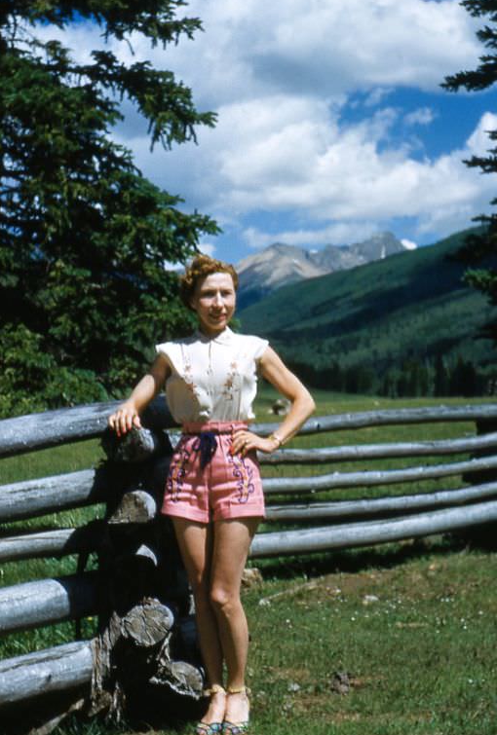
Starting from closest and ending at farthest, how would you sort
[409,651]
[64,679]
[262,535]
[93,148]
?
[64,679] → [409,651] → [262,535] → [93,148]

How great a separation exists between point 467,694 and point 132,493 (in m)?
2.27

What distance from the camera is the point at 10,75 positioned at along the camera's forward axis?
31.5ft

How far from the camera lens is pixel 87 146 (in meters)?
10.1

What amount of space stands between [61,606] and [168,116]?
6722mm

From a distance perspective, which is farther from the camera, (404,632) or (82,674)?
(404,632)

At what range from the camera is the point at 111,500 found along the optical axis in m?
5.20

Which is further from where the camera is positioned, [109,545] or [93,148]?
[93,148]

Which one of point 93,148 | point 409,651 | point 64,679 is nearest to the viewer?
point 64,679

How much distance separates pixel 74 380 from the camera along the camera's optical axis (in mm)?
9104

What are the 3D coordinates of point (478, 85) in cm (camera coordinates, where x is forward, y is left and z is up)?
(1227, -296, 362)

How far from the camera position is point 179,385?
4.81 meters

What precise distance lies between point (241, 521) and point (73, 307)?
5316 millimetres

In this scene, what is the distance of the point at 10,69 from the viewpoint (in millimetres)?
9568

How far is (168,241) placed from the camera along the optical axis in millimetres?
9754

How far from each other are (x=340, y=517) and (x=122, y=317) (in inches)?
116

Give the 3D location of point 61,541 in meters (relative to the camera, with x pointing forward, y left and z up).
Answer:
(5.19, 1.01, -0.94)

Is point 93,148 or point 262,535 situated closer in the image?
point 262,535

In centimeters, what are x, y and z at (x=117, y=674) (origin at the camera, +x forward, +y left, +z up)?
(492, 67, -158)

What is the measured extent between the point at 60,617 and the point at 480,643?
3061mm

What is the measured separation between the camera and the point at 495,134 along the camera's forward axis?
39.6 feet

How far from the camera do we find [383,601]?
26.1 feet

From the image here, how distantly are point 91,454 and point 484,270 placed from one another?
6854 millimetres
